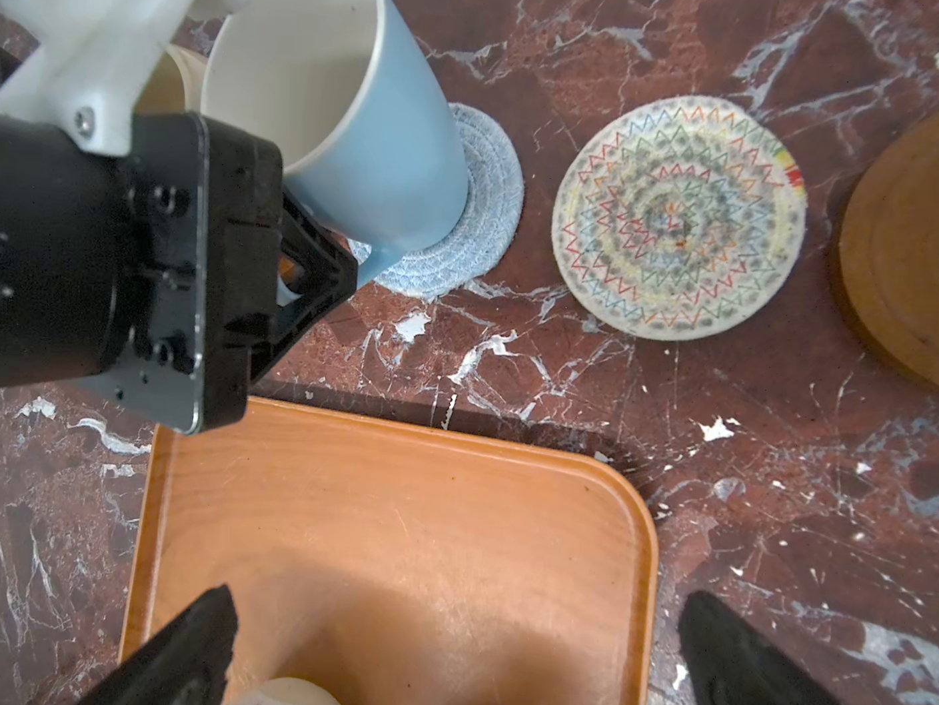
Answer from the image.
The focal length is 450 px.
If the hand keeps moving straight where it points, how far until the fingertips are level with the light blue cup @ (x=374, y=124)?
10.1 centimeters.

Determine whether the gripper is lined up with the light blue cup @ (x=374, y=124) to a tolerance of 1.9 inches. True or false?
False.

